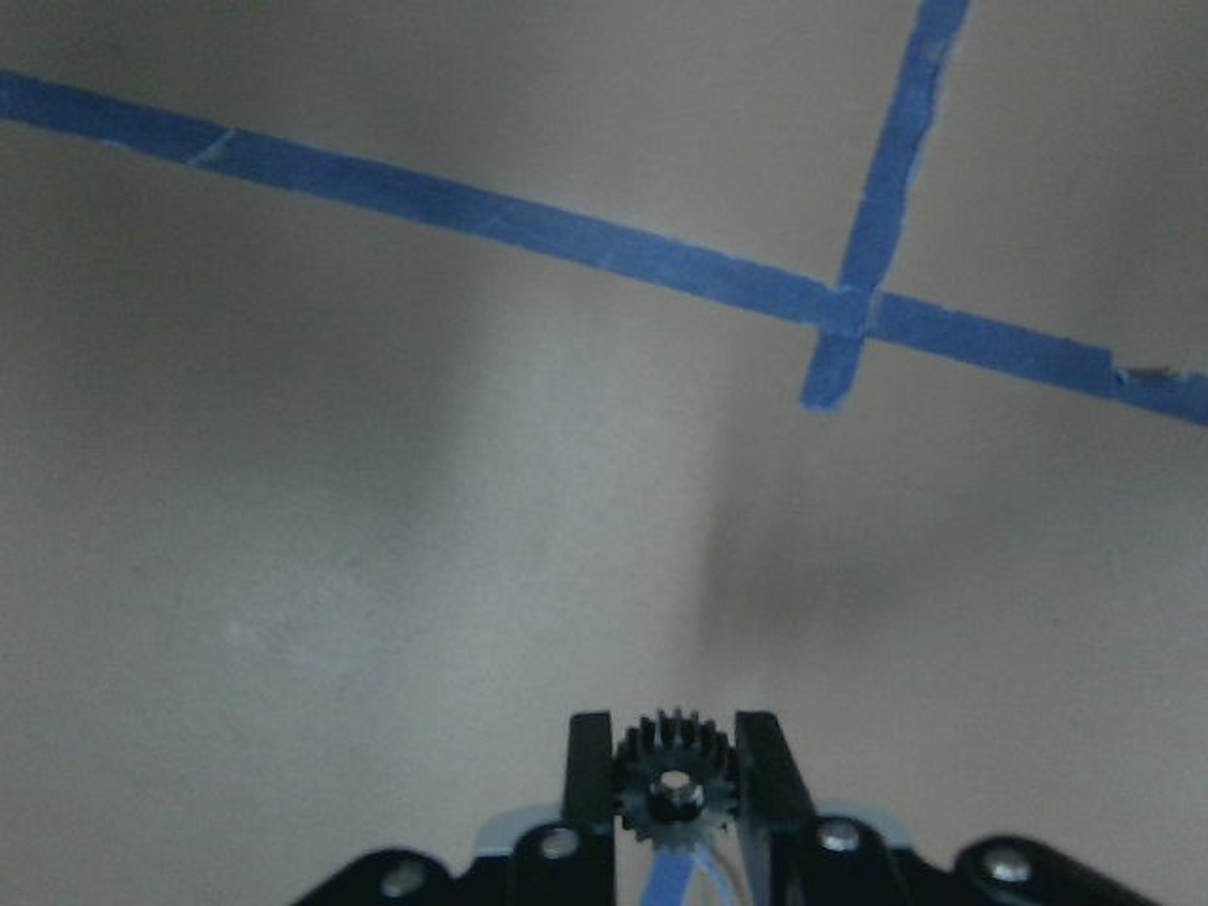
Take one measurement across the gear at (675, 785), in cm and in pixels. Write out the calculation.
Actual span ~ 2.2 cm
Edge pixels: (668, 716), (682, 848)
Span in pixels = sqrt((682 - 668)**2 + (848 - 716)**2) = 133 px
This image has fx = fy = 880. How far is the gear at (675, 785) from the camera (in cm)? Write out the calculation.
Depth = focal length * actual span / span in pixels = 880 * 2.2 / 133 = 14.6 cm
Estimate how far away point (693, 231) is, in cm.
18.4
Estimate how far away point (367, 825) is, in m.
0.22
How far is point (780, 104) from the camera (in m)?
0.18
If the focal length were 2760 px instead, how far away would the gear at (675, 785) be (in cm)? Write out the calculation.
Depth = focal length * actual span / span in pixels = 2760 * 2.2 / 133 = 45.7 cm
